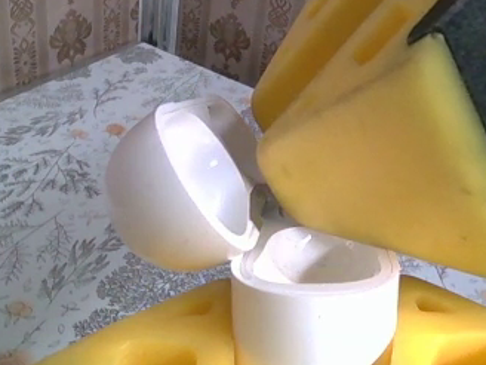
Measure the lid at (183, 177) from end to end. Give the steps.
Physical span ≈ 2.0 cm
Opposite edges: (171, 104), (199, 268)
Span in pixels = √((199 − 171)² + (268 − 104)²) = 166 px
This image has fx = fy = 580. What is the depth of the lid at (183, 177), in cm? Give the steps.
Distance = focal length × physical span / span in pixels = 580 × 2.0 / 166 = 7.0 cm
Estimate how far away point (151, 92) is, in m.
0.692
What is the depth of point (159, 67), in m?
0.752
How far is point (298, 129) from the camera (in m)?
0.078
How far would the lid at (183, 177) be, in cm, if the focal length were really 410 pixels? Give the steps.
Distance = focal length × physical span / span in pixels = 410 × 2.0 / 166 = 4.9 cm
